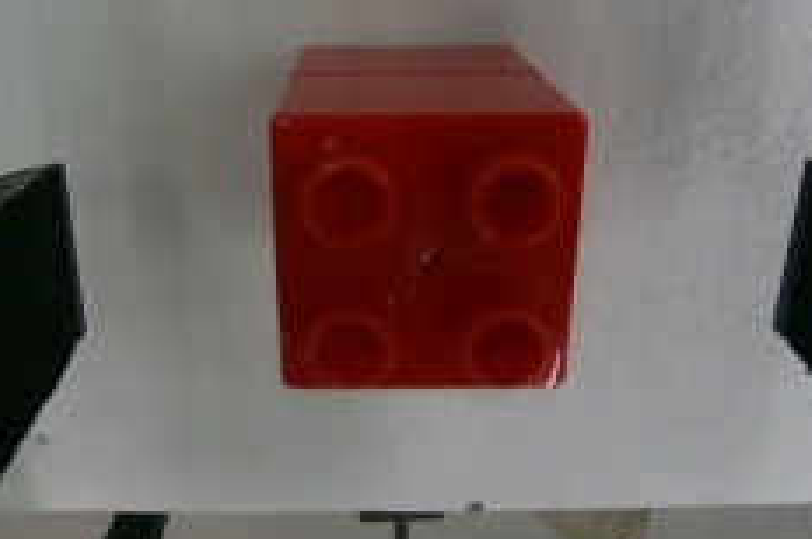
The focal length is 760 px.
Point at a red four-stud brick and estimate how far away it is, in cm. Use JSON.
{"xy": [428, 239], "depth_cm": 7.9}
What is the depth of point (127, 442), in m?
0.14
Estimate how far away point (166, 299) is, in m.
0.13
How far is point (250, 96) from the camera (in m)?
0.12
